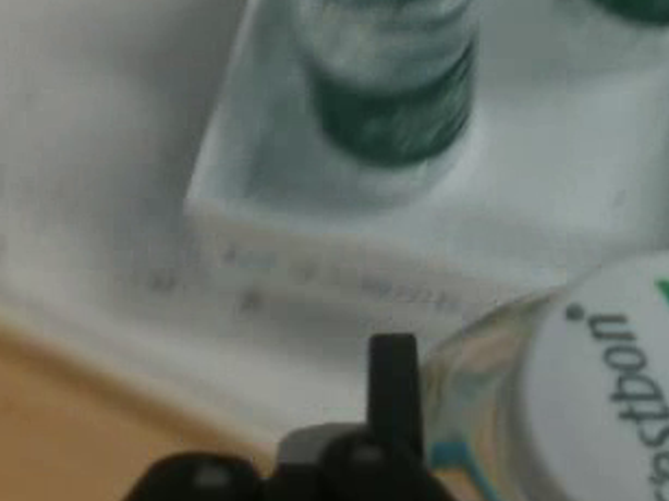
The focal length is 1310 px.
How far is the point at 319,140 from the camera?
19.56 inches

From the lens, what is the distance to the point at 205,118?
0.534m

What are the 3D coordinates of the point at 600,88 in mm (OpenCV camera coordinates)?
(107, -65, 526)

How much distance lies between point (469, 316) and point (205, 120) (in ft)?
0.464

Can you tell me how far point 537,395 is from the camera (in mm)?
143

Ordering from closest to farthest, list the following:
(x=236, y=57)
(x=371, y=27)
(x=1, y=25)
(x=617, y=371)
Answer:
(x=617, y=371), (x=371, y=27), (x=236, y=57), (x=1, y=25)

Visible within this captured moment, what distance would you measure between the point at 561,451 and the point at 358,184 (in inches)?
14.46

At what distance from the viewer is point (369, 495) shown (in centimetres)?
12.6

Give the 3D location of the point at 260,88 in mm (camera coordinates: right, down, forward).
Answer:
(-28, -61, 494)

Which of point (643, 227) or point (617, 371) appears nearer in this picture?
point (617, 371)

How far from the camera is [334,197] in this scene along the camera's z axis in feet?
1.693

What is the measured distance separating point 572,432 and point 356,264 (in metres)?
0.309

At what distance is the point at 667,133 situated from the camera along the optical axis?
0.518 m

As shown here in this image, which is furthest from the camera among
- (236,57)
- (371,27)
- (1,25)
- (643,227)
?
(1,25)

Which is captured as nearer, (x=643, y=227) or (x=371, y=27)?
(x=371, y=27)

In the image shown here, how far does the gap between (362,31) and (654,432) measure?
0.884ft

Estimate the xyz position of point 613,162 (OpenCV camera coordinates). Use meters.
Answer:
(0.110, -0.035, 0.515)

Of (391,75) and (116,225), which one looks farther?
(116,225)

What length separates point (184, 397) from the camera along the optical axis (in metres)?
0.492

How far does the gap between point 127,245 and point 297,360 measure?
8.2 cm

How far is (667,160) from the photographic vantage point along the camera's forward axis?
514 mm

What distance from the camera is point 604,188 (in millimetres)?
512

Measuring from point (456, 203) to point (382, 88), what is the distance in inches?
3.98
